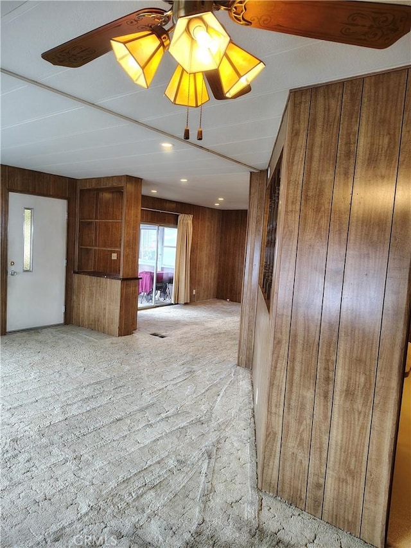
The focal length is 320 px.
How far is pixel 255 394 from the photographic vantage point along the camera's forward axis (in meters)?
3.06

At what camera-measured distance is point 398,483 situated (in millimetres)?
2182

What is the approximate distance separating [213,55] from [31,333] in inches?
199

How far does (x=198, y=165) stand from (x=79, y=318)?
11.0 ft

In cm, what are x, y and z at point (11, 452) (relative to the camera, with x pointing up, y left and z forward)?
(-123, 134, 222)

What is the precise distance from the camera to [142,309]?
7418 millimetres

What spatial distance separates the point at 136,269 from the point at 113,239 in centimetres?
112

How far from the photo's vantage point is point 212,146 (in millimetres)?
3172

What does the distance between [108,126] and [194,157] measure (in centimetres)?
111

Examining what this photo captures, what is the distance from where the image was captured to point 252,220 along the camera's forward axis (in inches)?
157

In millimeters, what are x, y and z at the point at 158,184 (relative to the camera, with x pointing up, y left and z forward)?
(1557, 812, 5641)

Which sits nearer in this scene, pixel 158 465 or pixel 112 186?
pixel 158 465

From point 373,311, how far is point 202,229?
7178 mm

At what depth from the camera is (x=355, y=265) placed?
1.71 metres

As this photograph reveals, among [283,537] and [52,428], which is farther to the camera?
[52,428]

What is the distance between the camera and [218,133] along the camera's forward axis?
9.11 ft

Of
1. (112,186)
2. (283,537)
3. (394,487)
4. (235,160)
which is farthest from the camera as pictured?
(112,186)

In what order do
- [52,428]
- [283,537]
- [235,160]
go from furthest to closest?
[235,160] → [52,428] → [283,537]

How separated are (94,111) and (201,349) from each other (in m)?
3.38

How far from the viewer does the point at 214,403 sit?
311 centimetres

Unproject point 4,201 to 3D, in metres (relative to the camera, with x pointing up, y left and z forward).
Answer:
(1.05, 2.89, 4.66)

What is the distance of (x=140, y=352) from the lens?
4.46 m

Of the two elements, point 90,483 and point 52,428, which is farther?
point 52,428
